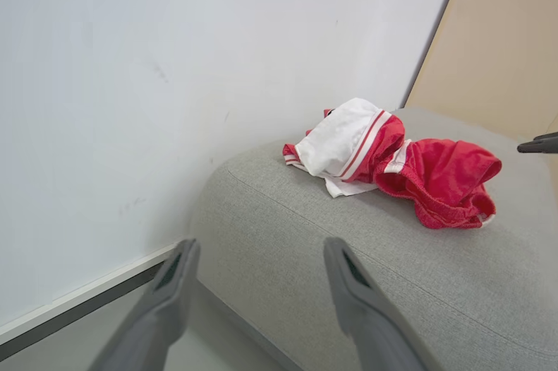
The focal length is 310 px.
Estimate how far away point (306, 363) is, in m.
0.462
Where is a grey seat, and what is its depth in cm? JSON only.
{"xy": [474, 282], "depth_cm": 35.0}
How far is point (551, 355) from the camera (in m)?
0.310
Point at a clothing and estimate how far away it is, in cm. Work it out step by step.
Position in the image: (354, 151)
Edge pixels: (307, 132), (495, 206)
Apparent size = √((495 - 307)² + (206 - 132)²) = 202 px
True size ≈ 26.7 cm
Distance from the camera = focal length · true size / apparent size = 310 · 26.7 / 202 = 41.0 cm
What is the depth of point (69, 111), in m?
0.405
